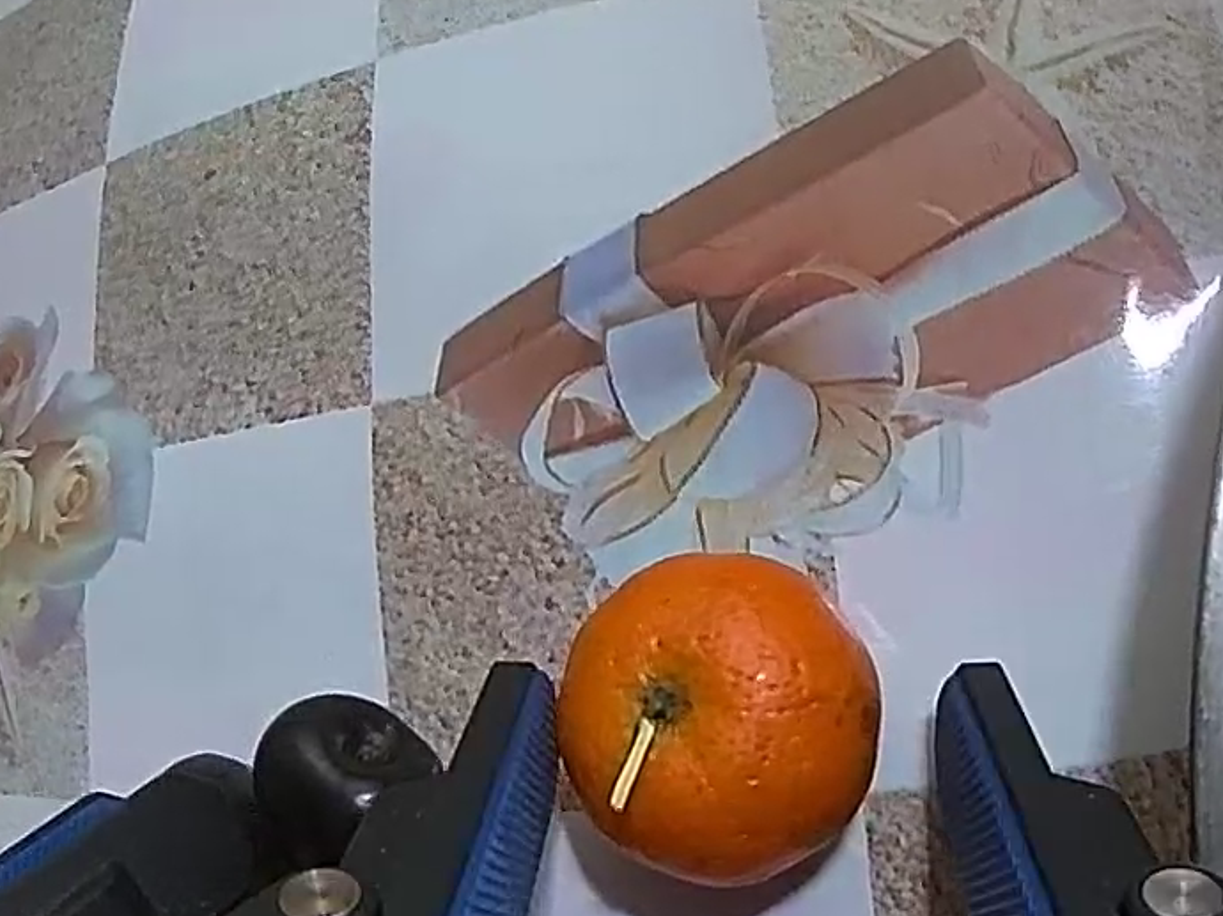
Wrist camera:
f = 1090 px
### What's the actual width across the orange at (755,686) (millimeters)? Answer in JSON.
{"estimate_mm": 35}

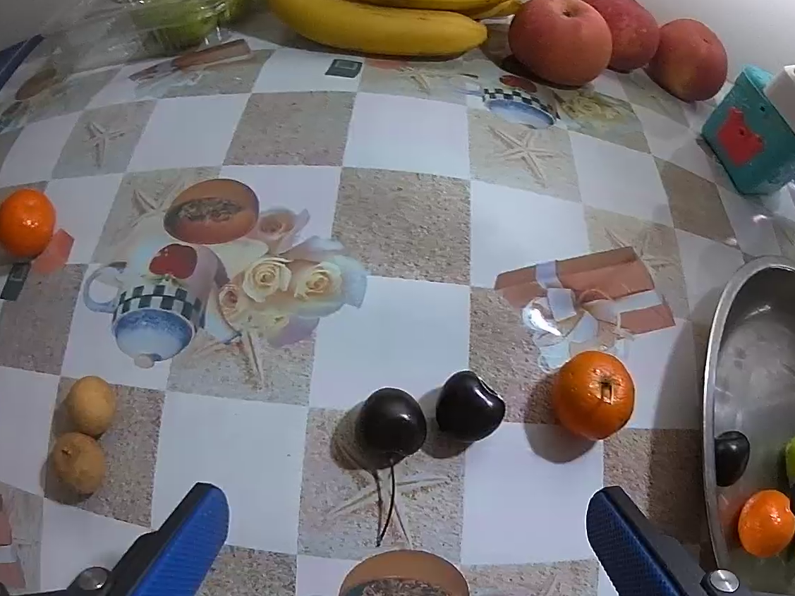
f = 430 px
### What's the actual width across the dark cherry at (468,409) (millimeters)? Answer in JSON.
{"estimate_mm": 26}

